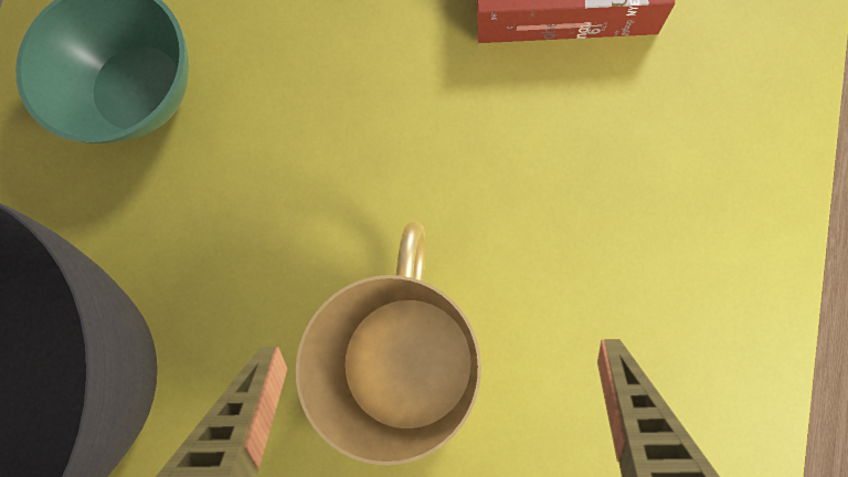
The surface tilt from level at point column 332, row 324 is 86°.
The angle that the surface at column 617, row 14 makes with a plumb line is 0°.
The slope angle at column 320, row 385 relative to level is 86°.
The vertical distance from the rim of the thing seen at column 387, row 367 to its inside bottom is 3.0 inches.
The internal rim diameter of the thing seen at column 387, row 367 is 3.7 inches.
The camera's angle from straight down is 12°.
